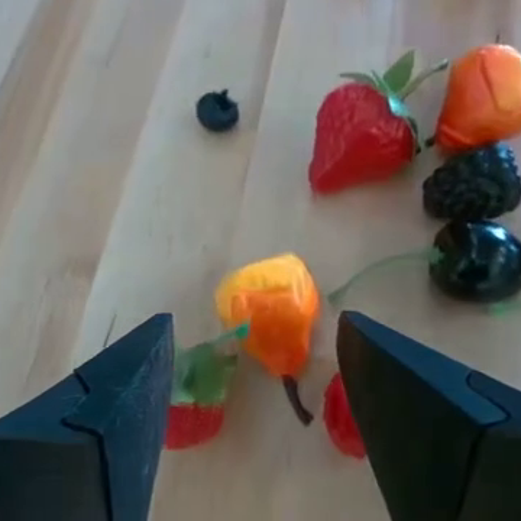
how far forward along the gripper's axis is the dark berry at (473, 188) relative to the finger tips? 3.7 cm forward.
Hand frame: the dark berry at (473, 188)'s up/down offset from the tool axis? Shift 2.8 cm up to line up.
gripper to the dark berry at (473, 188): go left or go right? Right, judging by the image.
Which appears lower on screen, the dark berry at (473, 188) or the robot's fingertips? In the 2D image, the robot's fingertips appear lower than the dark berry at (473, 188).
